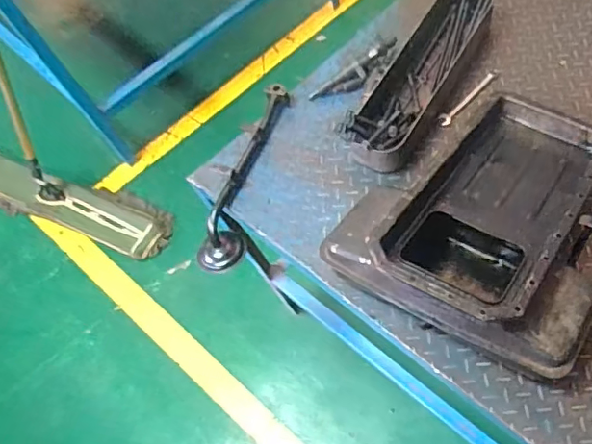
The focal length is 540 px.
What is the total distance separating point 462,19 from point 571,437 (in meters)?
0.812

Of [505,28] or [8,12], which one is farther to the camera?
[8,12]

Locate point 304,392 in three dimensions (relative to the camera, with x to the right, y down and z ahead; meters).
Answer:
(0.027, 0.482, 1.489)

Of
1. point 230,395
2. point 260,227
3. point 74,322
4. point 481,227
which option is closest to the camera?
point 481,227

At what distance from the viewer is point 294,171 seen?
3.485 ft

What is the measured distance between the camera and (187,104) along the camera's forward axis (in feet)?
6.530

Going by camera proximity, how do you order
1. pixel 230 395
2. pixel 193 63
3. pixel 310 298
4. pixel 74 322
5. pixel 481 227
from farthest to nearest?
pixel 193 63
pixel 74 322
pixel 230 395
pixel 310 298
pixel 481 227

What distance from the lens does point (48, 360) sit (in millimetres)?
1681

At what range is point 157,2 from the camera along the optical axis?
201.6 centimetres

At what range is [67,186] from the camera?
1.869 meters

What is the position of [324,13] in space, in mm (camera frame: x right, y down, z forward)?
(126, -723, 2056)

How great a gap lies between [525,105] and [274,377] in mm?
1000

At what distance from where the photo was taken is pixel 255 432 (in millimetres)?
1453

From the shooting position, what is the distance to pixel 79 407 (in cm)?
160.3

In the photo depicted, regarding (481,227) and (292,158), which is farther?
(292,158)

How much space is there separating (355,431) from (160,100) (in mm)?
1224

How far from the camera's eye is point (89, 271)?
1.885 meters

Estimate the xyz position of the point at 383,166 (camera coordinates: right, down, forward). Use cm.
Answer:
(16.6, -9.9, 100.1)

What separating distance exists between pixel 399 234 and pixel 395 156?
0.235 meters

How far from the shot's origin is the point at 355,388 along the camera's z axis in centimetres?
144.0

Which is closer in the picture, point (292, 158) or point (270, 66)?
point (292, 158)

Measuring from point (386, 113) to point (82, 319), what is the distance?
1166mm

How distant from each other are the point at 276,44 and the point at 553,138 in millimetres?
1287
